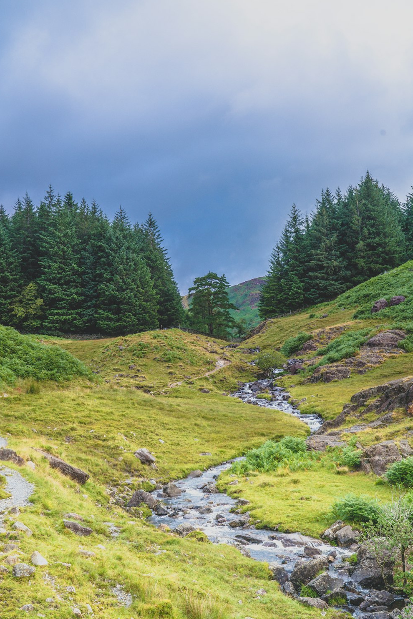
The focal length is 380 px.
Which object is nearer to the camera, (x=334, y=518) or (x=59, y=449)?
(x=334, y=518)

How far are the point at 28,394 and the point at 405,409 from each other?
2602cm

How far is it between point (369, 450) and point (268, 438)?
33.6 ft

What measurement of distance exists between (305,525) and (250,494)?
451cm

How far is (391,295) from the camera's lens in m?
66.5

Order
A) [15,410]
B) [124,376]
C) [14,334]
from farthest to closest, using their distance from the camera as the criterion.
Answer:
1. [124,376]
2. [14,334]
3. [15,410]

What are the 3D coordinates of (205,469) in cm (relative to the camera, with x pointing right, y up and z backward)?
(-9, -991, -2367)

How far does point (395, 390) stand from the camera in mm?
28885

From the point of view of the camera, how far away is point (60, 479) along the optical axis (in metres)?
14.8

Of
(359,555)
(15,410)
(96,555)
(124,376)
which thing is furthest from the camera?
(124,376)

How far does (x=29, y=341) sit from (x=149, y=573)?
27786 millimetres

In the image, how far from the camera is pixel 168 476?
70.4 ft

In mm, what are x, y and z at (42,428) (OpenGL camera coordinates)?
(-9452, -6913, -22079)

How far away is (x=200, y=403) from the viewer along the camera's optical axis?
1621 inches

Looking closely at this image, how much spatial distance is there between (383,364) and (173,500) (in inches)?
1434

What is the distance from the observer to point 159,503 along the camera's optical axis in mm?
17246

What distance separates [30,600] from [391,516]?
30.3 feet

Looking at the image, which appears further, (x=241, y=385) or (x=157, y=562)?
(x=241, y=385)

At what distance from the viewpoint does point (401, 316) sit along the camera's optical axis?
58034 millimetres

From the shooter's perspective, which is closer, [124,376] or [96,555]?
[96,555]

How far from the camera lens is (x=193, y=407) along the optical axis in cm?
3723

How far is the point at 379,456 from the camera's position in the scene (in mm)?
19834

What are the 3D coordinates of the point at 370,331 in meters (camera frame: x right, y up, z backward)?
(24.30, -3.35, -56.78)
